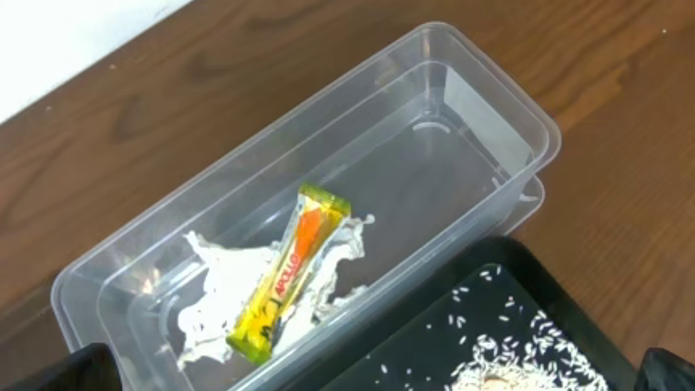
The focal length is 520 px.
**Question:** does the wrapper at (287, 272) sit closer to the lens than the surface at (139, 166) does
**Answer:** yes

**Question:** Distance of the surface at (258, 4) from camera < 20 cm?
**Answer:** no

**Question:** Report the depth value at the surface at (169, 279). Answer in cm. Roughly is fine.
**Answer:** Somewhere near 41 cm.

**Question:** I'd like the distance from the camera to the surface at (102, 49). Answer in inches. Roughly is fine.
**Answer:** Approximately 21 in.

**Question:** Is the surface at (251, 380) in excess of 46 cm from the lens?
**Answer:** no

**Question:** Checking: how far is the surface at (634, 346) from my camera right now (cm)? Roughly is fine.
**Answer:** Roughly 36 cm.

